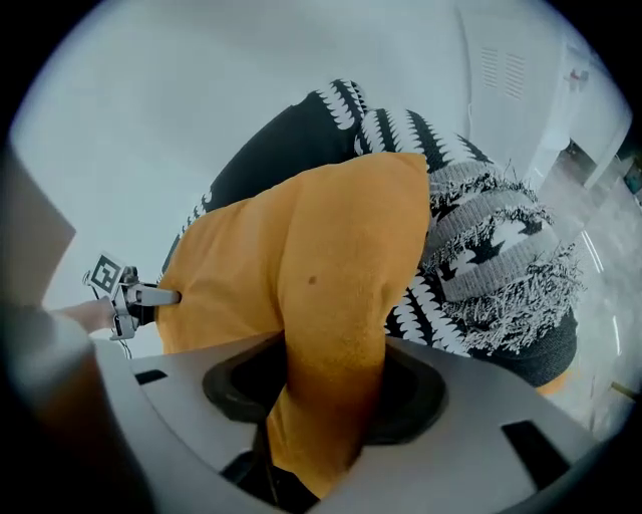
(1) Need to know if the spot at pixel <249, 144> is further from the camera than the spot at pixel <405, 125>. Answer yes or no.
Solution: Yes.
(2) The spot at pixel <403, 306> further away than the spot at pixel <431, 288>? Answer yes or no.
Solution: Yes.
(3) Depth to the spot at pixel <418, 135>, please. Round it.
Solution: 18cm.
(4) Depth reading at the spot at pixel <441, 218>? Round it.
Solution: 16cm.
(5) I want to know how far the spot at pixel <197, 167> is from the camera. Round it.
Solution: 36cm.
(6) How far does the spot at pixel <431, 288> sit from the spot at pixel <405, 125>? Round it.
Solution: 30cm.
